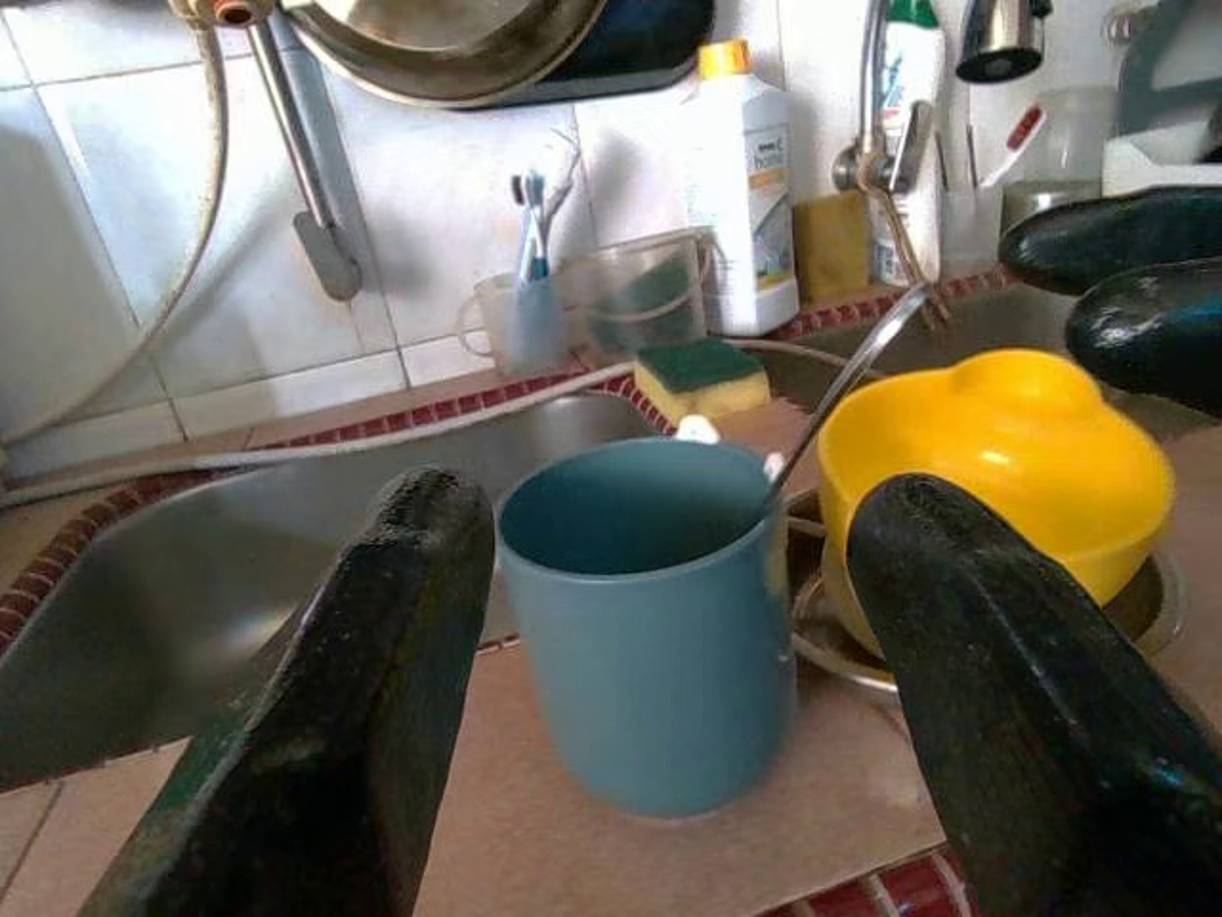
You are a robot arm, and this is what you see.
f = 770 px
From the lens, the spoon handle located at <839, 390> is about 19 cm away.
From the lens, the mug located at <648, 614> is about 19 cm away.
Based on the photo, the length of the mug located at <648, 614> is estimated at 12 cm.
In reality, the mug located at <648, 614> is 7 cm wide.
